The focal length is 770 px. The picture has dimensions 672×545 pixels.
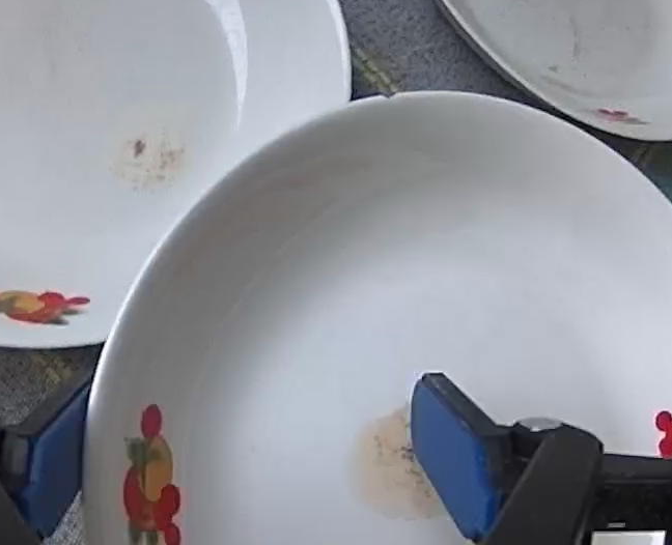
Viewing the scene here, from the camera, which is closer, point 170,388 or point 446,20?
point 170,388

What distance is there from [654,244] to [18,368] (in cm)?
17.4

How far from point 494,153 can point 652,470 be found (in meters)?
0.095

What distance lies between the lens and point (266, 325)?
0.520 feet

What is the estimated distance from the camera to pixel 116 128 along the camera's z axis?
0.228 m

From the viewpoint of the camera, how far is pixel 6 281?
0.199 meters

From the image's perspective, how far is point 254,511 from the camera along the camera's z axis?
0.504 ft

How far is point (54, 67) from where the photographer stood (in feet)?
0.741

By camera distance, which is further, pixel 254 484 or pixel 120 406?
pixel 254 484

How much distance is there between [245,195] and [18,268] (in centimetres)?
9.2

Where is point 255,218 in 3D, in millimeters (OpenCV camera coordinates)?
(-16, -11, 151)

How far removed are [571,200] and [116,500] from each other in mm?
122

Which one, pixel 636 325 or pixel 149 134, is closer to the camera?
pixel 636 325

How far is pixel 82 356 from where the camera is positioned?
0.212m

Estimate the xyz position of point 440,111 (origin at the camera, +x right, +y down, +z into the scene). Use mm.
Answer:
(22, -34, 161)

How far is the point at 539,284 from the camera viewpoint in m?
0.184

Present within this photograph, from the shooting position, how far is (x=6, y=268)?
0.202m

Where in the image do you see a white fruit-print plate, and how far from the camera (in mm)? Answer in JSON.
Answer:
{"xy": [429, 295], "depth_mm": 175}
